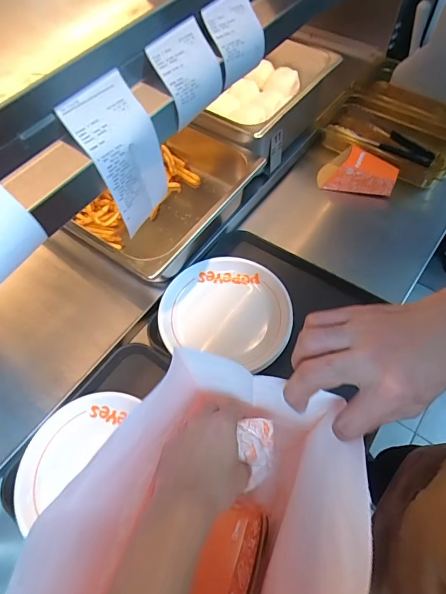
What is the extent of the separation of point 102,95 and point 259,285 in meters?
0.424

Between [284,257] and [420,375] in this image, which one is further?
[284,257]

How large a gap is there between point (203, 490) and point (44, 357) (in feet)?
1.431

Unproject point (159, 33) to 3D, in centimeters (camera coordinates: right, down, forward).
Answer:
(-6.4, -26.8, 38.3)

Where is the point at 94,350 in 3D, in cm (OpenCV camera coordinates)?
(-21.3, 8.8, 65.0)

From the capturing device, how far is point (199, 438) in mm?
347

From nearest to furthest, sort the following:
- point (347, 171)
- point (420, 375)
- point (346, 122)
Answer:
point (420, 375) → point (347, 171) → point (346, 122)

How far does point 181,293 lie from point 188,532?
0.466 metres

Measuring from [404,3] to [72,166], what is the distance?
1.097m

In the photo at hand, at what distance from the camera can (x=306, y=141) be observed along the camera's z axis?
880 millimetres

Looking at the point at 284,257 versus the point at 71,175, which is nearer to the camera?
the point at 71,175

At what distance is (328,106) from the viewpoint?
89.9cm

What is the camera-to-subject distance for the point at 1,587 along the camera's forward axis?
67.5 centimetres

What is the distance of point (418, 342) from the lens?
0.258 metres

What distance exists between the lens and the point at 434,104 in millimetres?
975

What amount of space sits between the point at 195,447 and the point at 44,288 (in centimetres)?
49.5

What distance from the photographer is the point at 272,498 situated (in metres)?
0.548

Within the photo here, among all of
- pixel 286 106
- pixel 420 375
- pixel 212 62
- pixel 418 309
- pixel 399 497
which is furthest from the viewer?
pixel 286 106

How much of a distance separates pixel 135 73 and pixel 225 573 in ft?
1.772

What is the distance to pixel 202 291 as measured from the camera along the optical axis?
0.717 metres

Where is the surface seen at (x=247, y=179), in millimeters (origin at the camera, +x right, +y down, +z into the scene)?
(43, -209, 675)

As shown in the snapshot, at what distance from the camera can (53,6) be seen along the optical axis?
37.7 centimetres

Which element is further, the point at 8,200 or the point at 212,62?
the point at 212,62
